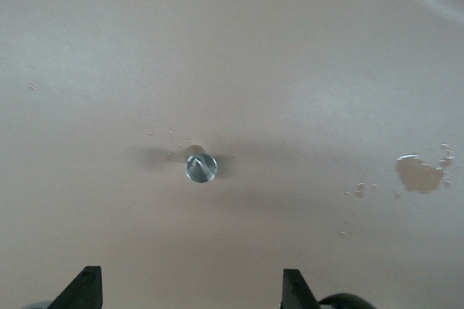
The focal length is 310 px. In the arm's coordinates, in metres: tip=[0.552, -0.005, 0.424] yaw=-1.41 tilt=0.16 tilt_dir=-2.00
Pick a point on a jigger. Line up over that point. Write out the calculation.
Jigger: at (200, 167)
Going straight down, the gripper lands at: (177, 161)
Offset right in the picture ≈ 0.034 m
Offset up in the picture ≈ 0.007 m
Picture right, in the arm's axes = (cos(yaw), sin(yaw)) = (cos(-1.41), sin(-1.41)) = (0.160, -0.987)
Picture up, in the arm's axes = (-sin(yaw), cos(yaw)) = (0.987, 0.160)
Move = offset right * picture right + offset up * picture up = 0.034 * (0.160, -0.987) + 0.007 * (0.987, 0.160) = (0.012, -0.032) m
Goal = tip + move = (0.552, -0.005) + (0.012, -0.032) = (0.564, -0.037) m
Length of the move = sqrt(0.012^2 + (-0.032)^2) = 0.034 m
Already lined up (within 0.02 m)? 0.034 >= 0.02, so no
